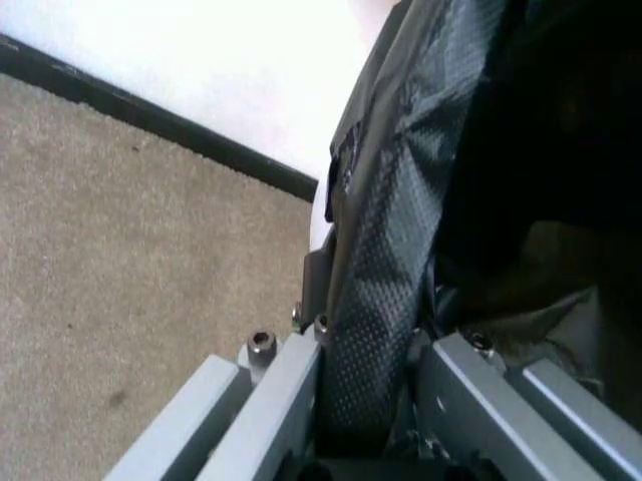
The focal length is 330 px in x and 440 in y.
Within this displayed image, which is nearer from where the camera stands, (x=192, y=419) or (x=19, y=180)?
(x=192, y=419)

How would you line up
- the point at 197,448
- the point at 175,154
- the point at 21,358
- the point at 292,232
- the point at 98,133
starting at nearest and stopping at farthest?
the point at 197,448 → the point at 21,358 → the point at 98,133 → the point at 175,154 → the point at 292,232

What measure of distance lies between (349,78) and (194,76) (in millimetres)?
224

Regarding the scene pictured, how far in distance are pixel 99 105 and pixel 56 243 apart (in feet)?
0.557

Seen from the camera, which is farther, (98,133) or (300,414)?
(98,133)

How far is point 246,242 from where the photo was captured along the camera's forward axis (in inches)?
22.85

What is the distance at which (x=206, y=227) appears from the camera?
1.780ft

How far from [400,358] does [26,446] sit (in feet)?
1.517

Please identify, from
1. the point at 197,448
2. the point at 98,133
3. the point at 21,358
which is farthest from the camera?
the point at 98,133

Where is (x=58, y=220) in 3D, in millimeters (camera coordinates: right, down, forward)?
(-346, -21, 424)

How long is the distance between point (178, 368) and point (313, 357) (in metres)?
0.442

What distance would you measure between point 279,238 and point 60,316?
34.2cm

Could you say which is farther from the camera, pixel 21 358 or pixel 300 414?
pixel 21 358

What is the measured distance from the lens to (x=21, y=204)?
1.333 feet

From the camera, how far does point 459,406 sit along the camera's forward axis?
7.5 cm

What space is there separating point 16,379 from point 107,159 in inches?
9.51

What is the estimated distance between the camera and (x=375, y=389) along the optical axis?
8.0 cm

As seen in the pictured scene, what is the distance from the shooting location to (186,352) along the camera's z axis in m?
0.472

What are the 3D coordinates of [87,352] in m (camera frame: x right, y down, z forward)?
(-0.293, 0.105, 0.405)

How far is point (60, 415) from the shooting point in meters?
0.375

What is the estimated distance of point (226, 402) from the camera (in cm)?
7.5

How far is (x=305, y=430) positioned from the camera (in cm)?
8.1

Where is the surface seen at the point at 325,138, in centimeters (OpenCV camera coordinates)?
(1.2, -13.5, 56.2)
